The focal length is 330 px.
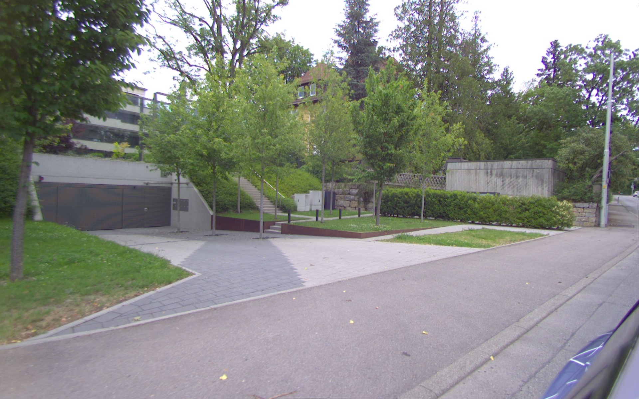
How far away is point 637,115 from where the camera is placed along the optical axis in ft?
114

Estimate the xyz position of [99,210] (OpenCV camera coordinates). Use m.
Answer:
(-11.54, 0.74, 17.63)

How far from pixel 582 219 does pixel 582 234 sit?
5.28 meters

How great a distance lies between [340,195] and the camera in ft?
85.2

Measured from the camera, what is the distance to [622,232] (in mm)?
14039

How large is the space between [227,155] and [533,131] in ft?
134

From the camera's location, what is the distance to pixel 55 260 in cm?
567

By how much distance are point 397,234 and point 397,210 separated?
7.66 meters

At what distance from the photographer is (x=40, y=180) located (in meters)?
15.7

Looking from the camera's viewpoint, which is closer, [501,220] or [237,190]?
[501,220]

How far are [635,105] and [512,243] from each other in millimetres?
32676

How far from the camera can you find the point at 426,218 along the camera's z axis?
1801 centimetres

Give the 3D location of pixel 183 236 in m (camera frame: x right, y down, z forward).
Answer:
(-5.33, 1.57, 13.35)

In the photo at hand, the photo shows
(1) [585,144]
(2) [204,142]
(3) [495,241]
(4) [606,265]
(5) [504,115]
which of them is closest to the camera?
(4) [606,265]

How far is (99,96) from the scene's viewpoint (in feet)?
15.7

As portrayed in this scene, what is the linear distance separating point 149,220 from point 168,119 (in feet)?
22.9

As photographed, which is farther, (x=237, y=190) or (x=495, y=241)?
(x=237, y=190)

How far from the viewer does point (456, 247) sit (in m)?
8.75

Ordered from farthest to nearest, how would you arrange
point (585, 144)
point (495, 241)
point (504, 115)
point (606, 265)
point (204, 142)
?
1. point (504, 115)
2. point (585, 144)
3. point (204, 142)
4. point (495, 241)
5. point (606, 265)

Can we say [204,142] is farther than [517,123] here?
No

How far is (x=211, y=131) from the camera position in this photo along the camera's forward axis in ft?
41.7

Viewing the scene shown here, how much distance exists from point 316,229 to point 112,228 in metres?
12.3

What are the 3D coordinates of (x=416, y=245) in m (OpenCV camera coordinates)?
(2.73, 1.30, 8.93)
